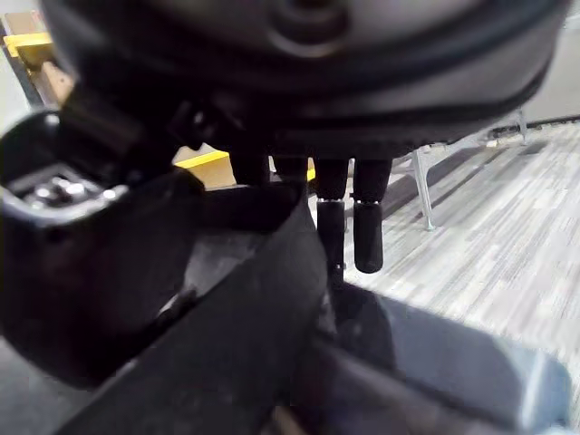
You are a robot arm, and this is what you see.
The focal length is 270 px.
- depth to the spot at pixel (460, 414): 7 cm
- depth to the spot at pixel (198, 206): 7 cm
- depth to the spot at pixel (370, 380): 8 cm
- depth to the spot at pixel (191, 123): 6 cm
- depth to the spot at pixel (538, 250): 92 cm
